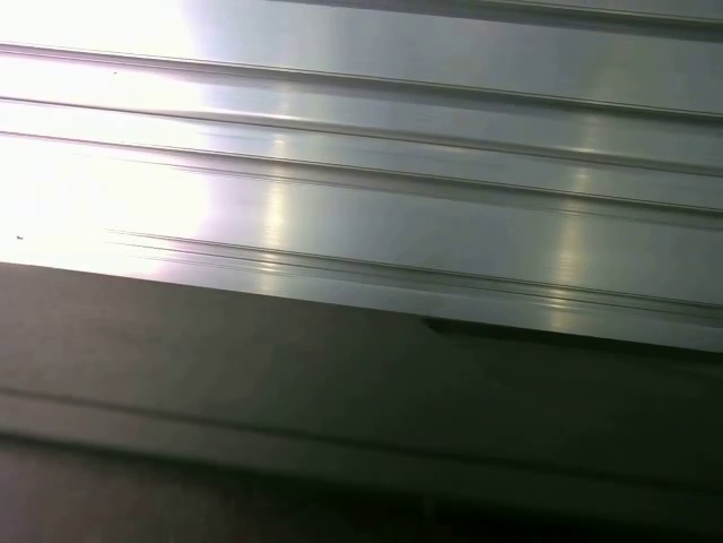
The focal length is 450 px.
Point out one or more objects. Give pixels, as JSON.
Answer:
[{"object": "dark band", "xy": [340, 396]}]

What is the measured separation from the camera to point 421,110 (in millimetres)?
194

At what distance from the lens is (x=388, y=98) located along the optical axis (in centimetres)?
19.5

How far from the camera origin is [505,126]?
193 mm

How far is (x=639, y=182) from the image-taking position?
0.193 m

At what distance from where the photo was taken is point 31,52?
0.667 feet

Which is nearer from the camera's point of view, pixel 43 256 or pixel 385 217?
pixel 385 217

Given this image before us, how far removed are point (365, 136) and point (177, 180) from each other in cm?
9.1

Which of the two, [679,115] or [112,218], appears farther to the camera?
[112,218]

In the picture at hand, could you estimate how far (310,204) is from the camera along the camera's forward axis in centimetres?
20.7

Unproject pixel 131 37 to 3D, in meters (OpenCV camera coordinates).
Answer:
(-0.102, -0.107, 0.198)

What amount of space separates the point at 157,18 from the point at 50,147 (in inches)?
3.18

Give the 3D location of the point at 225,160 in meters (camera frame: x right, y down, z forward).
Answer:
(-0.062, -0.054, 0.205)

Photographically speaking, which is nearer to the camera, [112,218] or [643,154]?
[643,154]

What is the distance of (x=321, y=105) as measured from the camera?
0.197 meters

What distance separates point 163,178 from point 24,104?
7.3cm

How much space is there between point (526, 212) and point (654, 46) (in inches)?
3.25

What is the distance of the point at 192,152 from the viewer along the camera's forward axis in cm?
20.6
